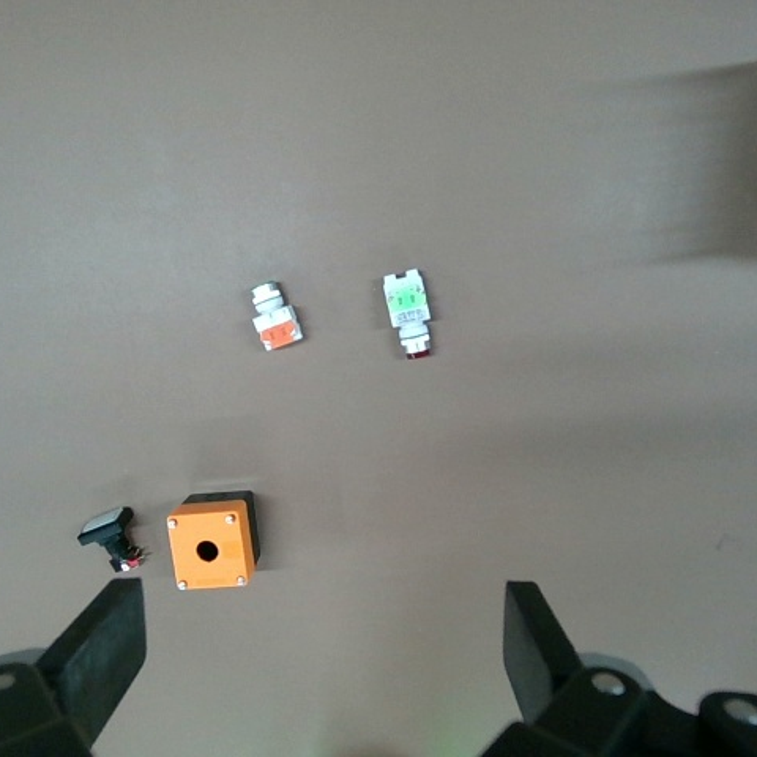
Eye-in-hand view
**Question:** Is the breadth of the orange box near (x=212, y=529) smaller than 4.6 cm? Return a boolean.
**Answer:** false

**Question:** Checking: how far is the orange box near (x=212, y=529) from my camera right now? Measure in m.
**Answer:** approx. 0.589 m

